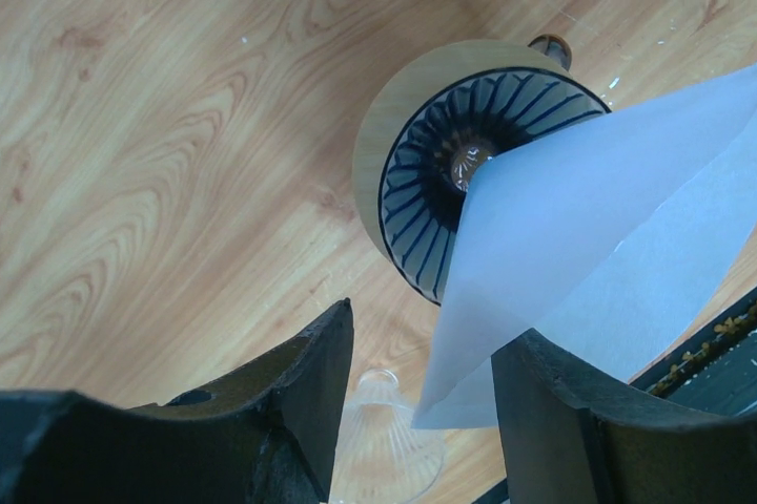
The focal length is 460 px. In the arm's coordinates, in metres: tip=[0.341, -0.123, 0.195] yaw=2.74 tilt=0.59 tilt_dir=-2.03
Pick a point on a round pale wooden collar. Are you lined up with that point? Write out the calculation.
Round pale wooden collar: pixel (465, 58)
Where the gripper would land: (418, 281)
Error right in the picture ≈ 0.020 m
Error up in the picture ≈ 0.084 m
Picture right, in the arm's axes = (cos(yaw), sin(yaw)) = (cos(2.74), sin(2.74)) = (-0.920, 0.391)
Picture up, in the arm's axes = (-sin(yaw), cos(yaw)) = (-0.391, -0.920)
Move = error right × picture right + error up × picture up = 0.020 × (-0.920, 0.391) + 0.084 × (-0.391, -0.920) = (-0.051, -0.069) m
Goal = tip + move = (0.341, -0.123) + (-0.051, -0.069) = (0.290, -0.192) m
Length of the move = √((-0.051)² + (-0.069)²) = 0.086 m
Lined up (within 0.02 m)? 0.086 ≥ 0.02, so no
